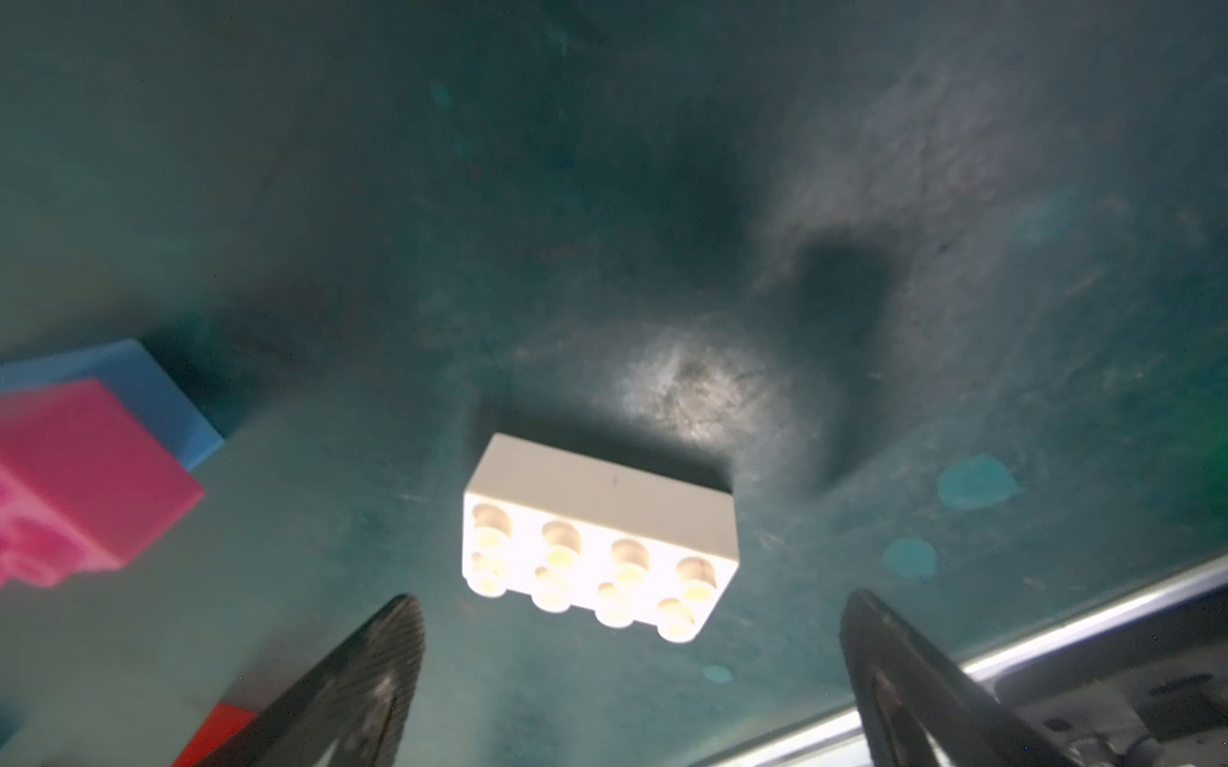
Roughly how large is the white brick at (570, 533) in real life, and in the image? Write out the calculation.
True span ~ 6.5 cm
Opposite edges: (464, 506), (732, 576)
Span in pixels = sqrt((732 - 464)**2 + (576 - 506)**2) = 277 px
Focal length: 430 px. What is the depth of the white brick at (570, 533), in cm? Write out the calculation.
Distance from the camera = focal length * true span / span in pixels = 430 * 6.5 / 277 = 10.1 cm
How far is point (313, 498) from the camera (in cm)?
13.4
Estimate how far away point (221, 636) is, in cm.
19.1
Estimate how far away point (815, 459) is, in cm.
10.8
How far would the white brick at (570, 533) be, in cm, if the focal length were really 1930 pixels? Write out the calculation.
Distance from the camera = focal length * true span / span in pixels = 1930 * 6.5 / 277 = 45.3 cm
